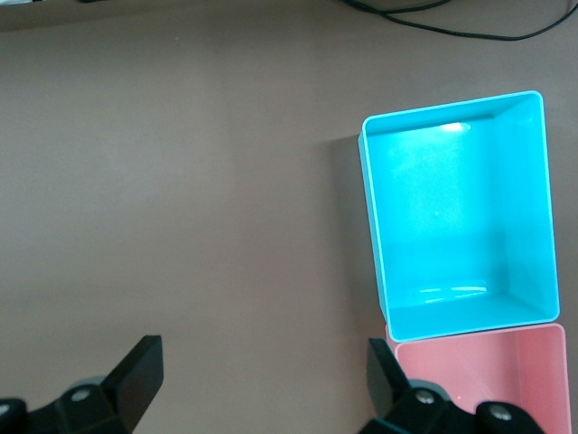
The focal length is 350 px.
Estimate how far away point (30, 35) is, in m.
0.57
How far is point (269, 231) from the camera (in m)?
0.59
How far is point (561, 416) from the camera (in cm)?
51.2
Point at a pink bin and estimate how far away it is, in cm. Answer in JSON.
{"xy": [510, 365], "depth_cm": 59.2}
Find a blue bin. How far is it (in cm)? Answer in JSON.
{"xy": [456, 180], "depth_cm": 56.7}
